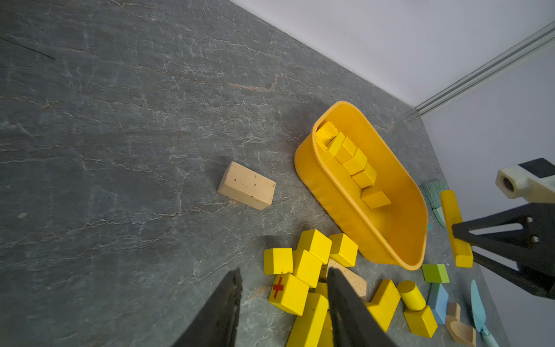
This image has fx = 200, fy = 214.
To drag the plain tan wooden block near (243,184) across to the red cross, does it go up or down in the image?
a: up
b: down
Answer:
b
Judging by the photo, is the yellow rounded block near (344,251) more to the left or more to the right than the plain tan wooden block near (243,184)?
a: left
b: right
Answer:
b
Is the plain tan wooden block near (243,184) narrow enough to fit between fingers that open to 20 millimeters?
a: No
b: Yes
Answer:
a
